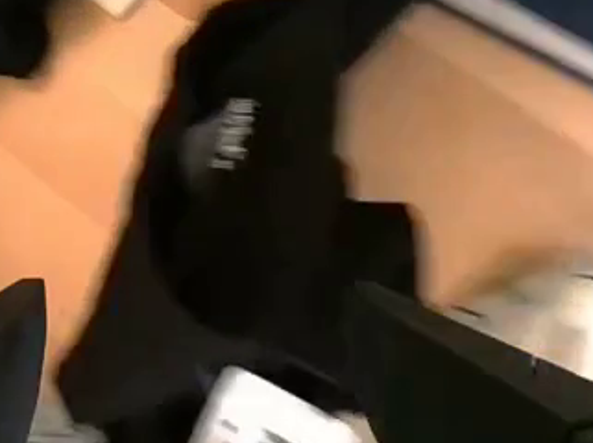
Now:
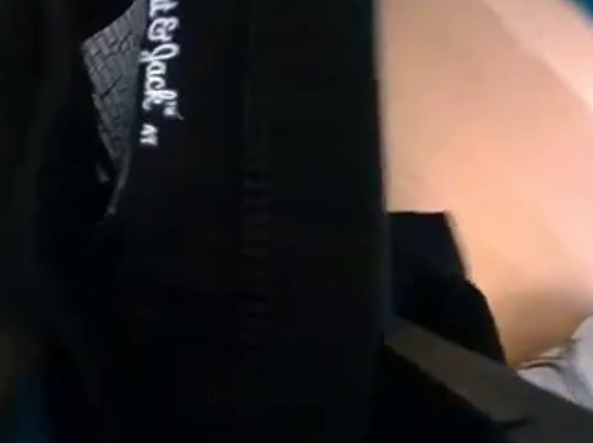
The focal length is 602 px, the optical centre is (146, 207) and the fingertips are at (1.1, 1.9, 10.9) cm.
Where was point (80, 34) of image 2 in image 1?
[191, 121]
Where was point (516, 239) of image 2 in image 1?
[499, 216]
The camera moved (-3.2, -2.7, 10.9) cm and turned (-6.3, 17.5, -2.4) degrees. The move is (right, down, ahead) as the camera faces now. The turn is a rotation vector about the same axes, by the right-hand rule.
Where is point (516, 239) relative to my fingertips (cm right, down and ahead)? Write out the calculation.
In image 1: (499, 216)
Lens distortion: small
Without the rotation = (499, 216) rotated by (6.3, -17.5, 2.4) degrees = (285, 162)
Parallax in x = 285 - 516 = -231 px
Pixels from centre = 285 - 146 = 139 px
Depth = (focal length * move right - pixels from centre * move ahead) / parallax = (602 * (-3.2) - 139 * 10.9) / (-231) = (-1926.4 - 1515.1) / (-231) = -3441.5 / (-231) = 14.9 cm
Right of the camera = (x - centre x) * depth / focal length = (516 - 146) * 14.9 / 602 = 9.2 cm
Down from the camera = (y - centre y) * depth / focal length = (239 - 207) * 14.9 / 602 = 0.8 cm
From the fingertips = (right, down, depth) - fingertips = (9.2, 0.8, 14.9) - (1.1, 1.9, 10.9) = (8.1, -1.1, 4.0) cm
Between the fingers? no
